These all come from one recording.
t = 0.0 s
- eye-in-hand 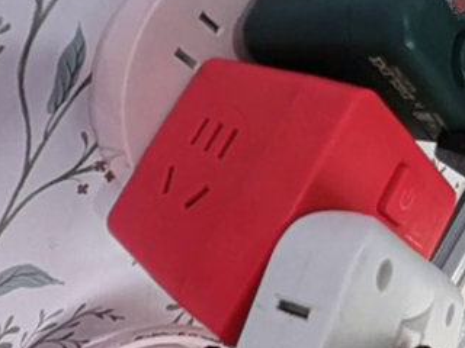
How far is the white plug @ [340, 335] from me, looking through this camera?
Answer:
0.076 meters
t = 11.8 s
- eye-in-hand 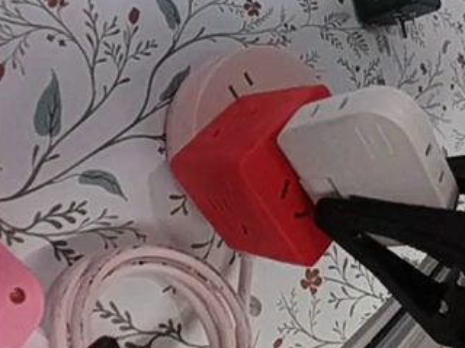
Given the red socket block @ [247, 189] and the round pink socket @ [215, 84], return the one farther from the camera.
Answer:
the round pink socket
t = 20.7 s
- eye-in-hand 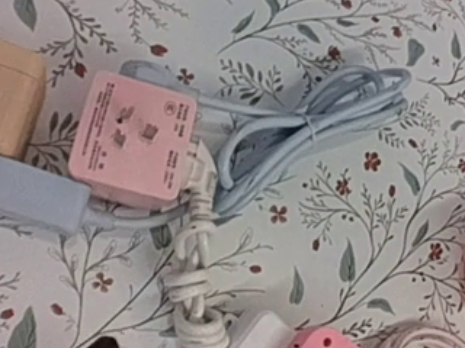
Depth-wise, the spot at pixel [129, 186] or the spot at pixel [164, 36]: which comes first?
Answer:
the spot at pixel [129, 186]
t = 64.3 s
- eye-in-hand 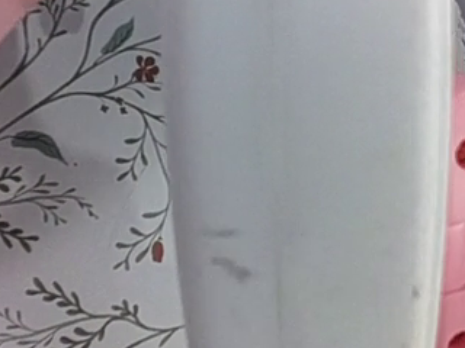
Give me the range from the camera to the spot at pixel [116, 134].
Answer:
0.234 meters
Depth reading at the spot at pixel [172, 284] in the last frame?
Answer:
0.241 meters
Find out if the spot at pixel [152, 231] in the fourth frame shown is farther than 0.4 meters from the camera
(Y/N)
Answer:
N
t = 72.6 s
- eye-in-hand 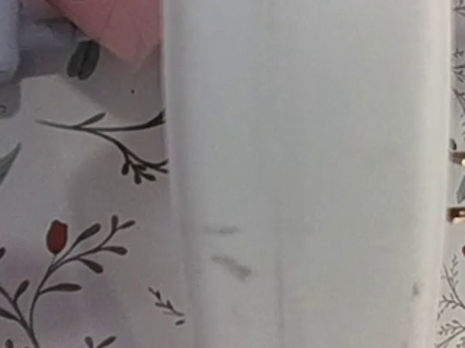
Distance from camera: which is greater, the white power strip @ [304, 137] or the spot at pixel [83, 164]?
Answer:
the spot at pixel [83, 164]
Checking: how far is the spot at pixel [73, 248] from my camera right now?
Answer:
0.169 meters
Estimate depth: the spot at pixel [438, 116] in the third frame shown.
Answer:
0.415 meters
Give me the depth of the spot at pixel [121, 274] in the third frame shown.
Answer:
0.301 meters
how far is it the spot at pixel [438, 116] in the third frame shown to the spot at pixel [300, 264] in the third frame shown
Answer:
0.193 meters
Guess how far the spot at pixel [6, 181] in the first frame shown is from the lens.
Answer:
0.149 meters
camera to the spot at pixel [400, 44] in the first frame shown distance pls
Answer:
0.096 meters
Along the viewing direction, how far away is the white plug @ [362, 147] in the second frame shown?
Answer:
0.163 meters
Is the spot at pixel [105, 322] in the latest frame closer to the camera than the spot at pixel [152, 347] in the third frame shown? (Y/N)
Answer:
Y
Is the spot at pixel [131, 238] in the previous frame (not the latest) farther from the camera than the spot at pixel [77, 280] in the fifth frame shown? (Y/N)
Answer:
Y
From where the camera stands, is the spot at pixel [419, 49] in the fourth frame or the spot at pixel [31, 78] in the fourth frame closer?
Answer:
the spot at pixel [419, 49] in the fourth frame
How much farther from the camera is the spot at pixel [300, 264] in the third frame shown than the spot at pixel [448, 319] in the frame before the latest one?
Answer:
0.256 meters
